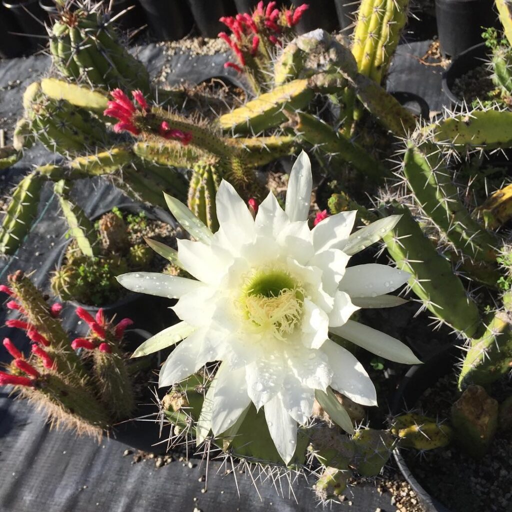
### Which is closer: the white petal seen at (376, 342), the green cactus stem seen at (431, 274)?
white petal

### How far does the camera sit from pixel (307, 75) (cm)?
61

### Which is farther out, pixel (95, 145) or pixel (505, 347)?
pixel (95, 145)

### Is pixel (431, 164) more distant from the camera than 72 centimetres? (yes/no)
No

